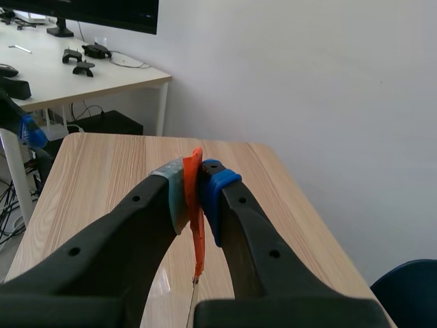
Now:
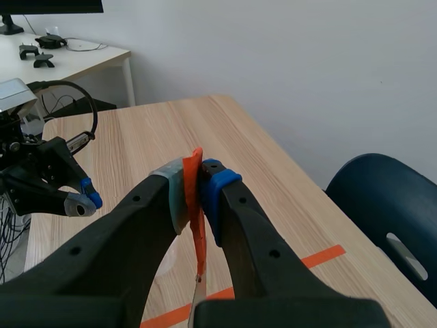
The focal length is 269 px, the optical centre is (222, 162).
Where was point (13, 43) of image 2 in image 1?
[60, 45]
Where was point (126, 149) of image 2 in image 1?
hidden
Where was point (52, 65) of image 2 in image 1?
[91, 75]
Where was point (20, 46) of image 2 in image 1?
[66, 50]
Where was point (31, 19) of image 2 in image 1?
[84, 27]
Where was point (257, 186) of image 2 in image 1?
hidden
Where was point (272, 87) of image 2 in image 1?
[314, 146]
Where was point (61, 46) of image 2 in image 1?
[105, 57]
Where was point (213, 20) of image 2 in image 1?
[266, 65]
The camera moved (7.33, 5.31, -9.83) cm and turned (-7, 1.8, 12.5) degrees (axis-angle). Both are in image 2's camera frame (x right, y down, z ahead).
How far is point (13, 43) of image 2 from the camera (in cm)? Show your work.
Same point in image 1: (60, 45)
Lens distortion: too large to triangulate
Depth by eye ≈ 124.2 cm
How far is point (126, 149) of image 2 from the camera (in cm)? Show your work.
Same point in image 1: hidden, so can't triangulate
Depth by eye ≈ 70.6 cm
